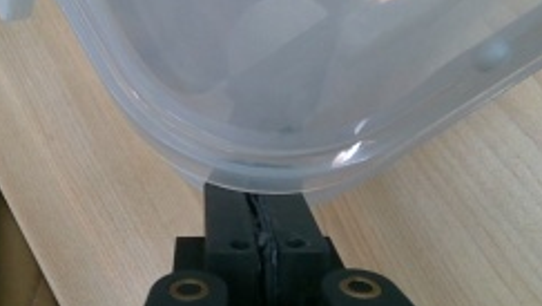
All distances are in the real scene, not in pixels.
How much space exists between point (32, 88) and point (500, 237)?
0.227m

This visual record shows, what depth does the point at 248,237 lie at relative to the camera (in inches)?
3.36

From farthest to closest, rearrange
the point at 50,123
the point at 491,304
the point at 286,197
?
1. the point at 50,123
2. the point at 491,304
3. the point at 286,197

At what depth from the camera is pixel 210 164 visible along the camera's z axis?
4.46 inches

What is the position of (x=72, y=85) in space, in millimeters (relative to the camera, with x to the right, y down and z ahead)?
(-99, -34, 232)

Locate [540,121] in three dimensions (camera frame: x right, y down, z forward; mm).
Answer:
(112, -13, 221)

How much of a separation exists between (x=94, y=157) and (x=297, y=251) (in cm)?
16.9

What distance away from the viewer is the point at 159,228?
0.218 metres

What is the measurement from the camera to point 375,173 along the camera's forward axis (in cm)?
21.9

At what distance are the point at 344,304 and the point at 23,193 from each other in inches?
8.05

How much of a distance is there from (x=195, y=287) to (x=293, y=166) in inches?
1.84

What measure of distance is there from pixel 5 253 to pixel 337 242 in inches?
7.11

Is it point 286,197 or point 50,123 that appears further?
point 50,123

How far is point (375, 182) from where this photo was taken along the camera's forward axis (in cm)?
21.8

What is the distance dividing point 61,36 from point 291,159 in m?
0.178

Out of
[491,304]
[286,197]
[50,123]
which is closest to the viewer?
[286,197]

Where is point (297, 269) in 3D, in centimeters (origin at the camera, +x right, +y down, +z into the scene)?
(0.4, 2.0, 8.2)

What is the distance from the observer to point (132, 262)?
0.216m

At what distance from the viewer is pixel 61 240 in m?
0.220

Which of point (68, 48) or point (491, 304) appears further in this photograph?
point (68, 48)

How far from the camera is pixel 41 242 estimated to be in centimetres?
22.0

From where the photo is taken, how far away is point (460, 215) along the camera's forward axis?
0.705 ft
